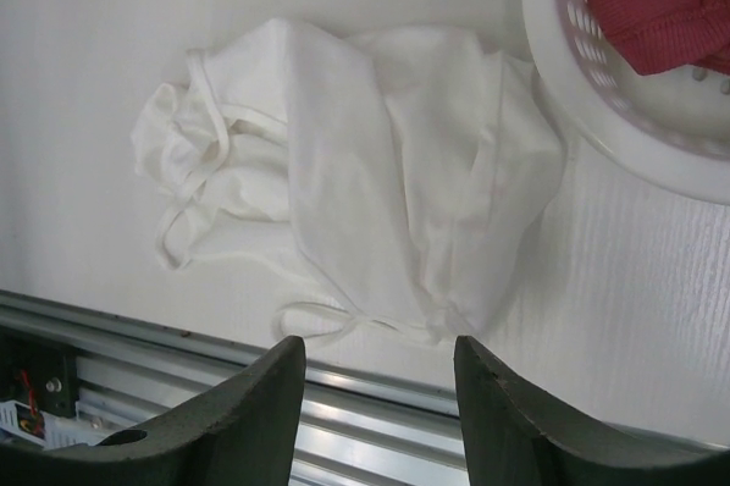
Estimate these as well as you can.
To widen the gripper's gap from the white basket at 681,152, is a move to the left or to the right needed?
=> left
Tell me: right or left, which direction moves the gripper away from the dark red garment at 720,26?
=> left
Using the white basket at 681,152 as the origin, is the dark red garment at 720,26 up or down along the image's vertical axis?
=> up
